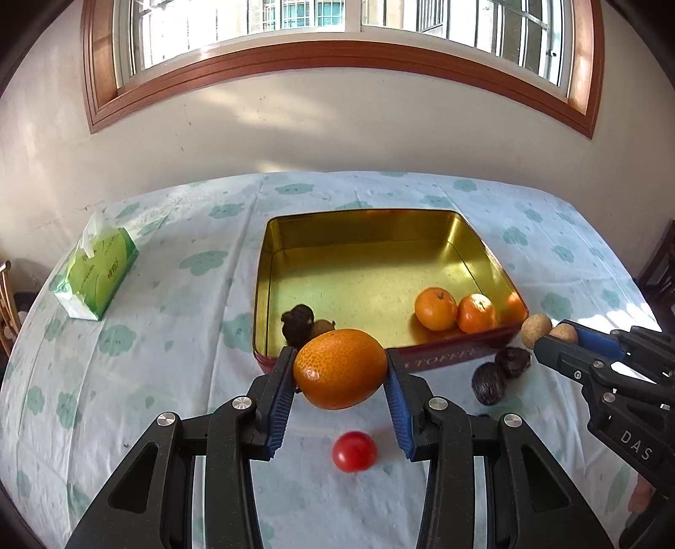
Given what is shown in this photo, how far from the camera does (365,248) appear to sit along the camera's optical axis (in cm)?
31.9

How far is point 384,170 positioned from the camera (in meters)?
0.595

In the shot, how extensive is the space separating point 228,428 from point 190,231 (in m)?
0.374

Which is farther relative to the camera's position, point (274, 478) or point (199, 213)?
point (199, 213)

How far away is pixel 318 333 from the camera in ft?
0.690

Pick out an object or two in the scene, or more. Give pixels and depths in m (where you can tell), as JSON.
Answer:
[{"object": "green tissue box", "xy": [99, 275]}, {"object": "red tomato", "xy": [353, 451], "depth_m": 0.144}, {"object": "orange kumquat-like fruit", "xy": [340, 368], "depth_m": 0.095}, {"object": "red toffee tin", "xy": [447, 353], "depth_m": 0.184}]

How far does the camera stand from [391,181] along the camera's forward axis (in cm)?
45.7

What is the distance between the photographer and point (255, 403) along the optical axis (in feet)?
0.250

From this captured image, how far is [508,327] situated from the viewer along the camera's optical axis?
18.3cm

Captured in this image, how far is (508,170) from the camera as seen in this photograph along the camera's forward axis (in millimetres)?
572

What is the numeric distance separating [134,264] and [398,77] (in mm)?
629

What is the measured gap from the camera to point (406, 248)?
0.321m

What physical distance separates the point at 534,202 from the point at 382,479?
631mm

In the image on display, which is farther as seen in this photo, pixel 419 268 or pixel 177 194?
pixel 177 194

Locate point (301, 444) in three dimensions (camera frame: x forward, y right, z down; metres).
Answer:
(0.168, -0.028, 0.119)

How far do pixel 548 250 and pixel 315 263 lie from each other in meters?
0.391

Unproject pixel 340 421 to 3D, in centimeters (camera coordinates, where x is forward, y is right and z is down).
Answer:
(18.1, 0.1, 10.5)

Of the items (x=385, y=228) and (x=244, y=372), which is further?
(x=385, y=228)
